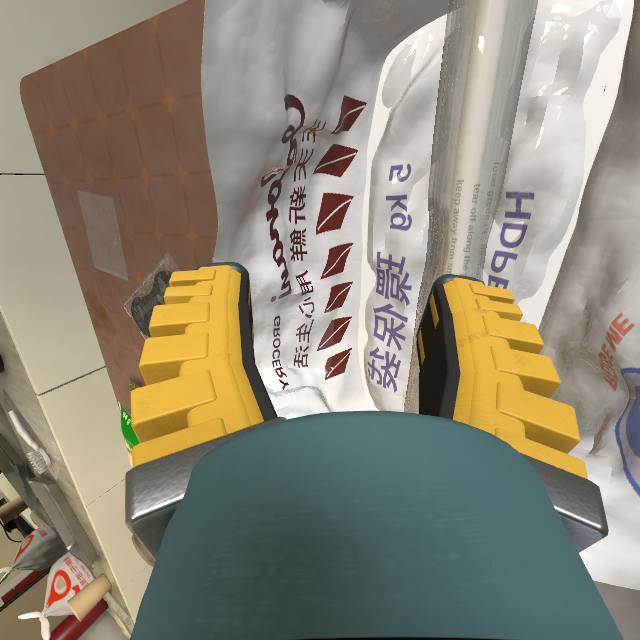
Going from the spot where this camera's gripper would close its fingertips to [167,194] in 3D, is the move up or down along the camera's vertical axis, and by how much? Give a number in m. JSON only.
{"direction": "up", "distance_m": 0.167}

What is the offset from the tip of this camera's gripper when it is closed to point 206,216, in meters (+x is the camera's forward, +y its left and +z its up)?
(0.292, 0.150, 0.130)

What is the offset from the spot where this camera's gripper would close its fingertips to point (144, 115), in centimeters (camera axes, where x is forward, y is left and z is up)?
(28.9, 22.6, 25.5)

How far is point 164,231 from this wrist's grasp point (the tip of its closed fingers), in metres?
0.433

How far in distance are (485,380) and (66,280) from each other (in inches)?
40.38

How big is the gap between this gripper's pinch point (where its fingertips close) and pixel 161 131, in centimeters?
41.8

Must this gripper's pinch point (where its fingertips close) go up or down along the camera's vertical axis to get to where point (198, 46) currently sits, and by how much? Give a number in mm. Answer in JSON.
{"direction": "up", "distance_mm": 280}

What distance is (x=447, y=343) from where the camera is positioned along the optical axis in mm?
89

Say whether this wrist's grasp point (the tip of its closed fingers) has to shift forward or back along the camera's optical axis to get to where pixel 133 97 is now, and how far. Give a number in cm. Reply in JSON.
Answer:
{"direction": "forward", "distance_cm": 28.8}

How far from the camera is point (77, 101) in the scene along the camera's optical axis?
18.37 inches

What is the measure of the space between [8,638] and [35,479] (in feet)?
2.440

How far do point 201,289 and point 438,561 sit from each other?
8.6cm

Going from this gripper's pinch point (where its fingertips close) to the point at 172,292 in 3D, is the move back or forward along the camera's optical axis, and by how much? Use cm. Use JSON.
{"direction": "back", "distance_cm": 2.2}

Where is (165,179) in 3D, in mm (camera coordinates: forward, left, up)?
(427, 202, 184)

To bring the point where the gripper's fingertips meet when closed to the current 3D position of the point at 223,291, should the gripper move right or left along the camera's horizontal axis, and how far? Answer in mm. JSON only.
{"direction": "left", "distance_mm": 36}

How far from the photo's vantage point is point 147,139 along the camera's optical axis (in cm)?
41.9

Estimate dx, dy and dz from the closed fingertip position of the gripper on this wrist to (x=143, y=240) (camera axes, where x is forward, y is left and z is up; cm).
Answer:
(38.0, 27.7, 12.1)

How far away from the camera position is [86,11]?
77.2 cm

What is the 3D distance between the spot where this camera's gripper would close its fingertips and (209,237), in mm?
354

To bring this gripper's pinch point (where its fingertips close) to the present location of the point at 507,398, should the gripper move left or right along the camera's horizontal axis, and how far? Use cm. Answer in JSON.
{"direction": "right", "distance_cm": 3.4}
